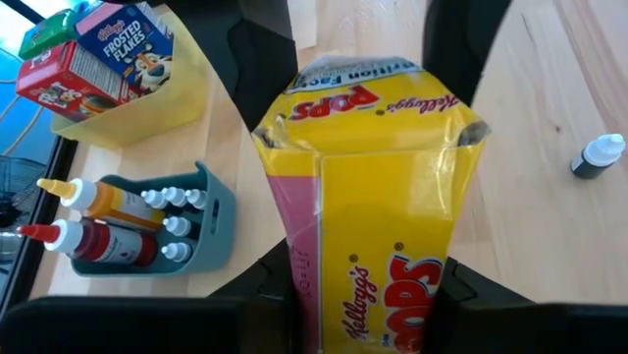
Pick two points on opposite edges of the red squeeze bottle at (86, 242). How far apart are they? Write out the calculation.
Physical size ≈ 3.5 cm
Edge pixels: (84, 259), (90, 220)
Size in the image = √((90 - 84)² + (259 - 220)²) = 39 px
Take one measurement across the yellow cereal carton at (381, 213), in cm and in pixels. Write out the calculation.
Physical size ≈ 3.5 cm
Edge pixels: (268, 178), (449, 234)
Size in the image = √((449 - 268)² + (234 - 178)²) = 189 px
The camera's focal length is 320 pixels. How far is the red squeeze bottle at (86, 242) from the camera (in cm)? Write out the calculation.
Depth = focal length · physical size / size in the image = 320 · 3.5 / 39 = 28.7 cm
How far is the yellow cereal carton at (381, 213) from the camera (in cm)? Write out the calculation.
Depth = focal length · physical size / size in the image = 320 · 3.5 / 189 = 5.9 cm
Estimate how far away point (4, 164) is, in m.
1.320
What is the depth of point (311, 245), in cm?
6.1
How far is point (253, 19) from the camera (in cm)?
7.8
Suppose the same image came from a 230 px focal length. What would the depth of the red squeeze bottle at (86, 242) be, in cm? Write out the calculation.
Depth = focal length · physical size / size in the image = 230 · 3.5 / 39 = 20.6 cm
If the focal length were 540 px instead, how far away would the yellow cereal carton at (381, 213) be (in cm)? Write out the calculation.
Depth = focal length · physical size / size in the image = 540 · 3.5 / 189 = 10.0 cm
